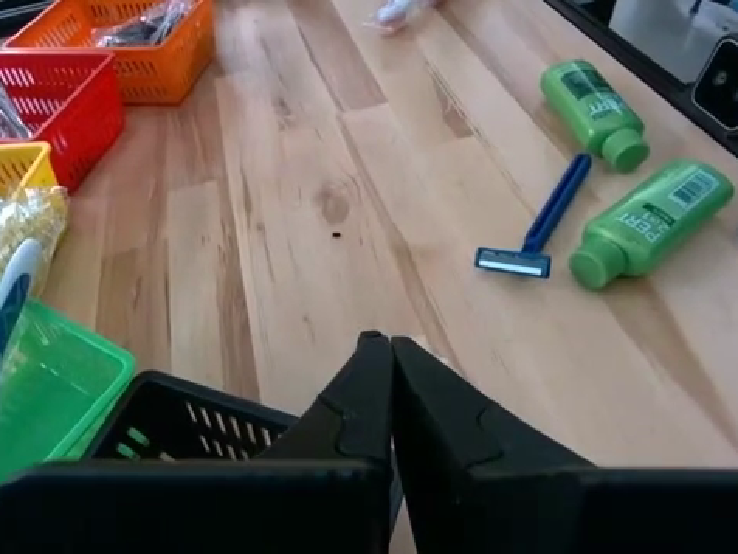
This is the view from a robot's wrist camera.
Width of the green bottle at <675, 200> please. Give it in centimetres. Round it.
Around 4 centimetres.
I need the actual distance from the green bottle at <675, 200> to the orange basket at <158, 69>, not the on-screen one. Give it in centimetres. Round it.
Around 38 centimetres.
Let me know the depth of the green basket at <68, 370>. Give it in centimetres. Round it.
Around 26 centimetres.
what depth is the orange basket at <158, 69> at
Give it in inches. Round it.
Around 16 inches.
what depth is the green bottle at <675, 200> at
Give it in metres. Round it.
Around 0.27 metres.
